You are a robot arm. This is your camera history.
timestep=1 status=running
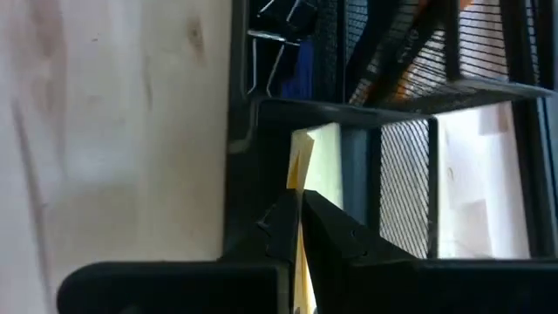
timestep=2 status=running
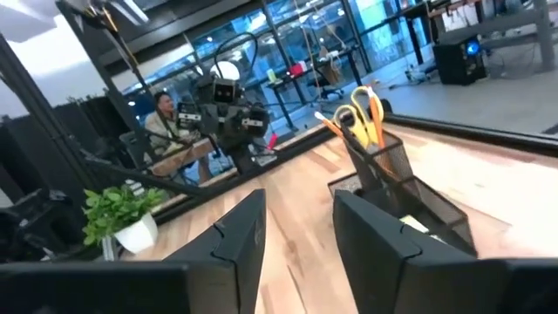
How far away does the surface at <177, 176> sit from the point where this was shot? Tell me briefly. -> About 65.4 in.
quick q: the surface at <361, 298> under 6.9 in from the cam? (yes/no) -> Yes.
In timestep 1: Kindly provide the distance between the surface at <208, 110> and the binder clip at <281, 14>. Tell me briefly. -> That's roughly 3.0 in.
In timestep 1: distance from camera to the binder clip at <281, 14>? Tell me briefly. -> Approximately 6.9 in.
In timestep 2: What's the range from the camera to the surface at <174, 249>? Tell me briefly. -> Around 22.7 in.
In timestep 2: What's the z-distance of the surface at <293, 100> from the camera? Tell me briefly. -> About 186.0 in.
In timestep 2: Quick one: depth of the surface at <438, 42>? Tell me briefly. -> Approximately 136.5 in.
